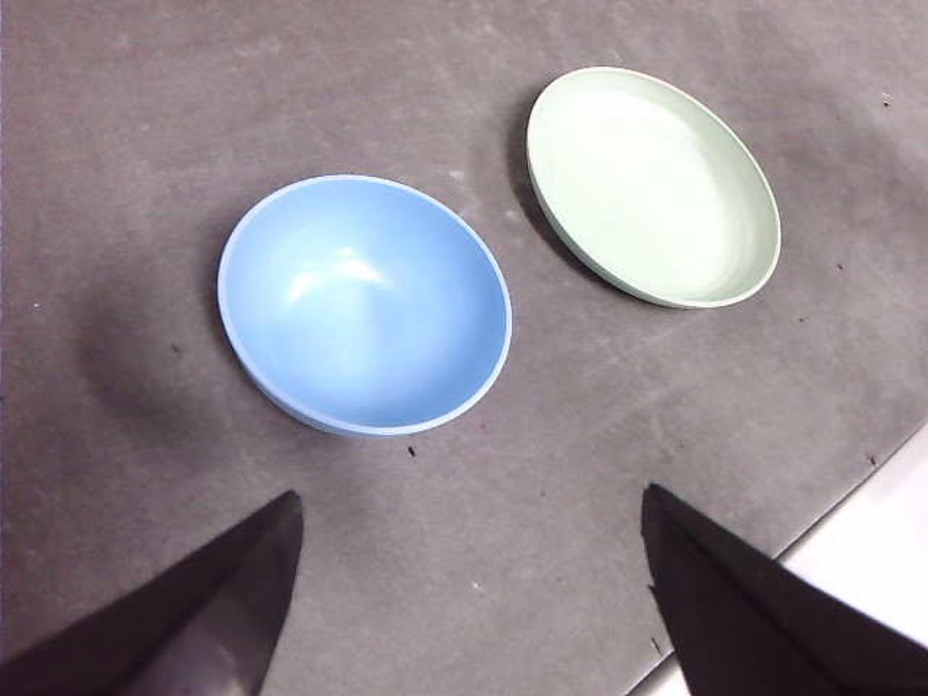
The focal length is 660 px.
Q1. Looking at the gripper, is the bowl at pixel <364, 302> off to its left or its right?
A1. Left, judging by the image.

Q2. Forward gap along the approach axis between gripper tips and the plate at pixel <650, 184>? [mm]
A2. Still 392 mm.

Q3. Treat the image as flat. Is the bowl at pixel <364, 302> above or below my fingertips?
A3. In the image, the bowl at pixel <364, 302> is above the fingertips.

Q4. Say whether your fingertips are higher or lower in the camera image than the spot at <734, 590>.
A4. In the camera image, the fingertips appear higher than the spot at <734, 590>.

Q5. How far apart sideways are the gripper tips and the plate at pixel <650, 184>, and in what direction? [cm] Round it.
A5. 13 cm right, more or less.

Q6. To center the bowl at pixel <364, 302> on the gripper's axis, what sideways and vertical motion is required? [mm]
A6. Move the gripper 61 mm left and 30 mm down.

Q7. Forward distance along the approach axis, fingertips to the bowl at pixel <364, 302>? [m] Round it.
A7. Something like 0.24 m.

